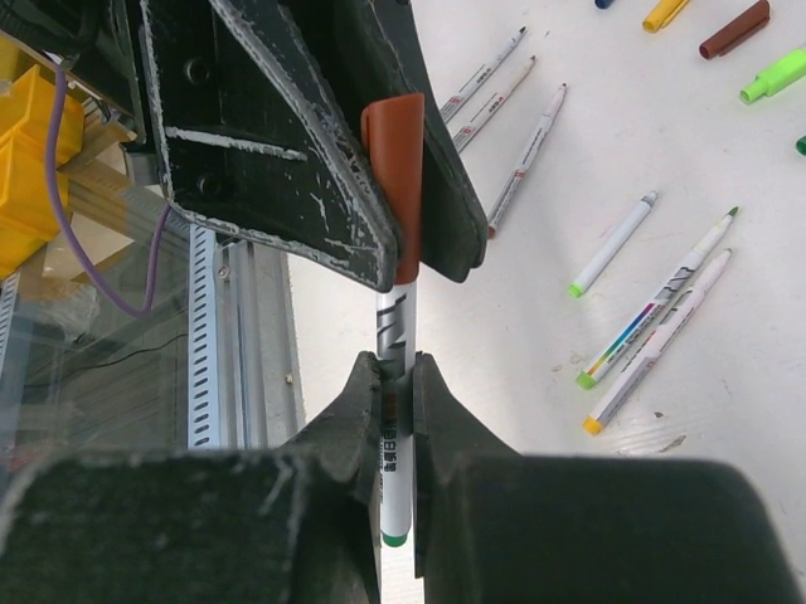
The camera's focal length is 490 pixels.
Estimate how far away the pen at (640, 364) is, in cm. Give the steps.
Actual span ≈ 12.9 cm
Endpoints: (588, 432), (729, 250)
Apparent span = √((729 − 588)² + (432 − 250)²) = 230 px
Distance = focal length × actual span / apparent span = 490 × 12.9 / 230 = 27.5 cm
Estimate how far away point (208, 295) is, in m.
0.476
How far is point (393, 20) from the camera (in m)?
0.128
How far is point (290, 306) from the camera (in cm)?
42.0
